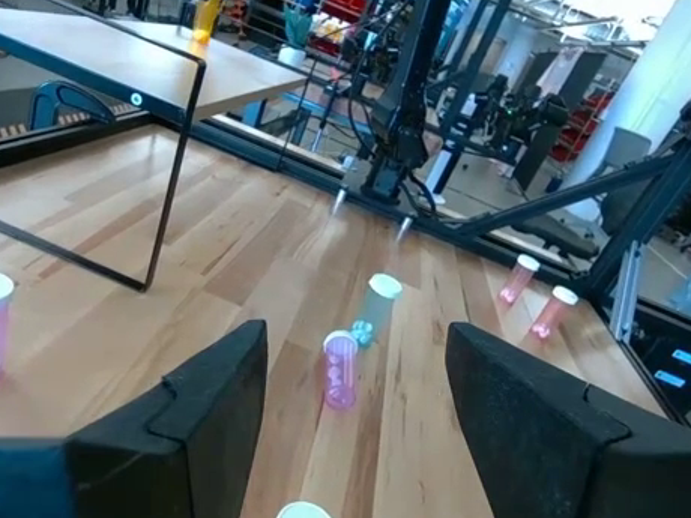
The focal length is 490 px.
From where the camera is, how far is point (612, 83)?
409.4 cm

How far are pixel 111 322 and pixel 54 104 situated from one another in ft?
1.356

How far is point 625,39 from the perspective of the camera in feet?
12.448

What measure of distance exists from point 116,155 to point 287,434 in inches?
17.12

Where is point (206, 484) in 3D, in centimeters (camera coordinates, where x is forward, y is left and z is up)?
(6.4, 1.9, -3.0)

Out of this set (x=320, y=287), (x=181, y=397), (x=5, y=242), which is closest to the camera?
(x=181, y=397)

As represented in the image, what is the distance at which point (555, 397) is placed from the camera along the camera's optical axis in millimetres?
72

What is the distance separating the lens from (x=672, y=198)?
0.686 m

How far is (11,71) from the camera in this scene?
10.606ft

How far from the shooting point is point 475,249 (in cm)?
76.2

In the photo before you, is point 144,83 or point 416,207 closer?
point 144,83

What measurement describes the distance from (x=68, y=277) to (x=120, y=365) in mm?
101

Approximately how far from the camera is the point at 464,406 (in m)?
0.097

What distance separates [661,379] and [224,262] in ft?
2.373

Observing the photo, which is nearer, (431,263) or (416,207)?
(431,263)

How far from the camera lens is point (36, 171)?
0.473 m

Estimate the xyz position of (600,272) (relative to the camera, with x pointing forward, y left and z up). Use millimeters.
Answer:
(752, -384, -20)

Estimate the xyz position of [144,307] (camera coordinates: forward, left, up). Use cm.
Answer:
(35.9, 15.2, -3.6)

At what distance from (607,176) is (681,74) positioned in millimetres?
3894

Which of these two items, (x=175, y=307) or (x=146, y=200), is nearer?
(x=175, y=307)

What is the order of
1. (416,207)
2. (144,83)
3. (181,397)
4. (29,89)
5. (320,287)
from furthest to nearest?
(29,89), (416,207), (320,287), (144,83), (181,397)

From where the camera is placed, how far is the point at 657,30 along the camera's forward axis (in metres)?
3.680

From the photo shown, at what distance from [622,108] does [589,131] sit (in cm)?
31.7
